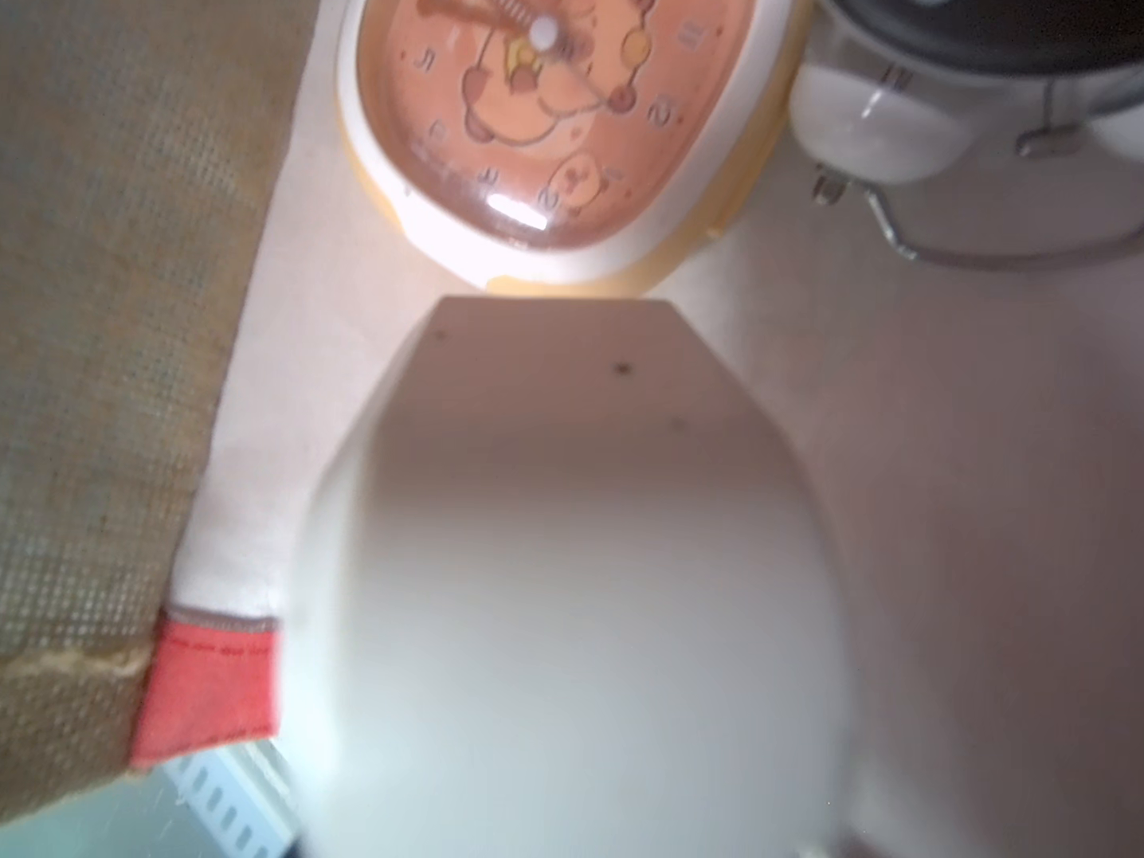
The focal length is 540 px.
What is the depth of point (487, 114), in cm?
12.6
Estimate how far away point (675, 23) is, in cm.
11.3
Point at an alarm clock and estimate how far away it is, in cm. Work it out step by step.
Location: (569, 49)
Edges: (337, 99), (786, 99)
Span in pixels = 786 - 337 = 449 px
Real span ≈ 9.8 cm
Distance from the camera = focal length × real span / span in pixels = 540 × 9.8 / 449 = 11.8 cm
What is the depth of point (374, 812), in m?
0.050
